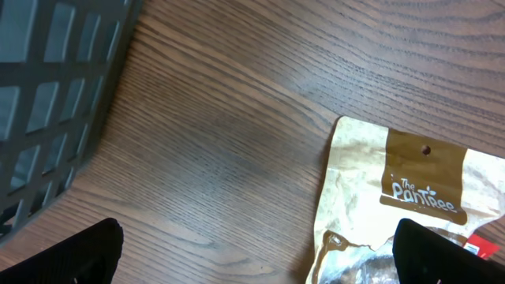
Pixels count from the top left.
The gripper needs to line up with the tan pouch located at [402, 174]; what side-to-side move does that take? 121 millimeters right
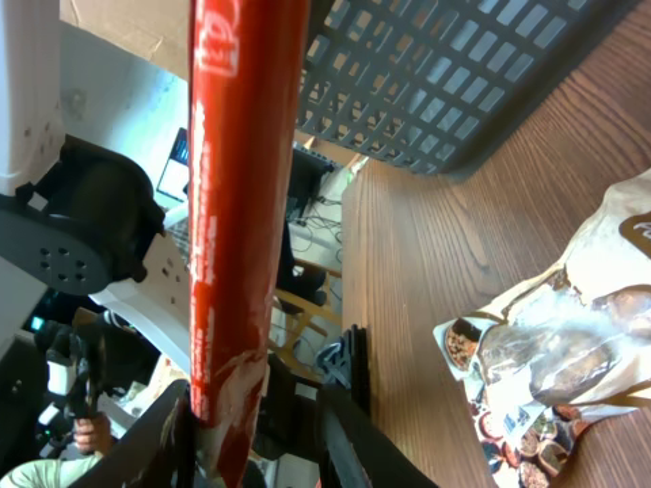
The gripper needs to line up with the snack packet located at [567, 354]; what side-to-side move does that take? 192 millimeters right
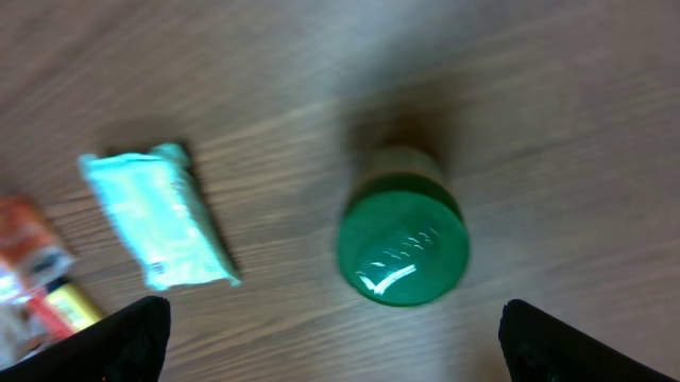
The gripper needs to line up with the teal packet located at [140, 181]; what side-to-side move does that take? 137 millimeters left
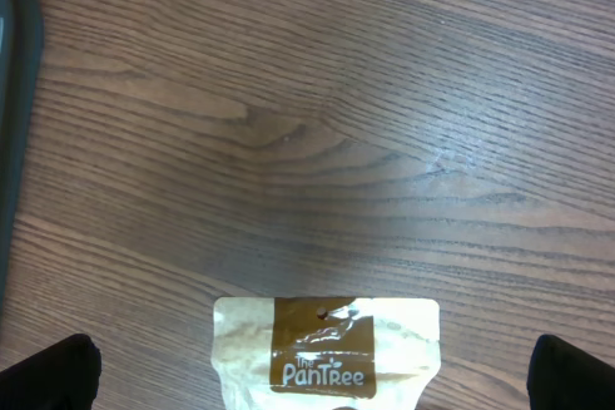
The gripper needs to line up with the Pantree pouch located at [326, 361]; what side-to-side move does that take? 13 millimeters right
